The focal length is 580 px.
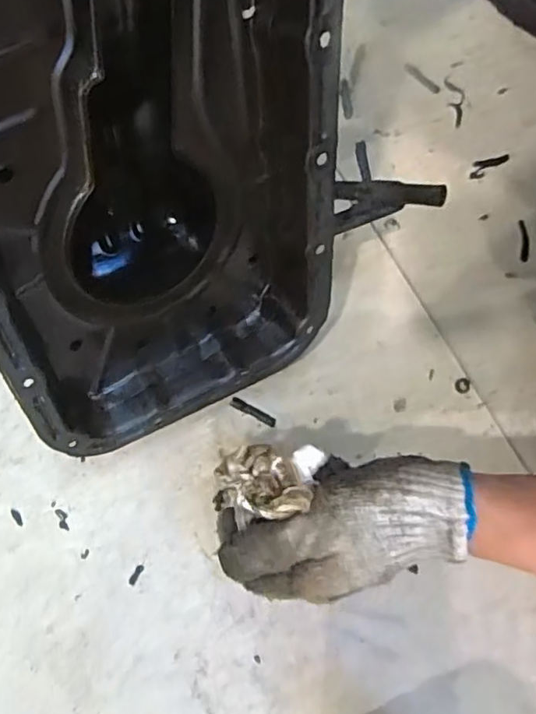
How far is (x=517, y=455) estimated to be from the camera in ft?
1.583

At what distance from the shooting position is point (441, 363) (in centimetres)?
48.7

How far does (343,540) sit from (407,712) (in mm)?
179

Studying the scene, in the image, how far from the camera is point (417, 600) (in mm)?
440

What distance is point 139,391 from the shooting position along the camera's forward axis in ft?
1.267

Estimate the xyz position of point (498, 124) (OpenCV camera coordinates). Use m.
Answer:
(0.180, -0.196, 0.544)

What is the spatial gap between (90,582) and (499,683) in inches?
11.35

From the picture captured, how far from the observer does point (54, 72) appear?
24.7 cm

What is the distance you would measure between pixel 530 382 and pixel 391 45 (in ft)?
0.998

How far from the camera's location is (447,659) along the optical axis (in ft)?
1.445

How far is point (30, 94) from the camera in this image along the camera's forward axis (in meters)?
0.245

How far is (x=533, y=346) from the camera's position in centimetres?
50.8

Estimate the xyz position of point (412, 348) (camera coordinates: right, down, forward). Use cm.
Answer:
(10.0, -0.7, 48.4)

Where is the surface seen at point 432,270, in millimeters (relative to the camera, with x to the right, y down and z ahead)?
(118, -68, 501)

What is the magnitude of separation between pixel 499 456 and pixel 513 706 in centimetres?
16.8

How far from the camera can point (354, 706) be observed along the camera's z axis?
42.3 cm
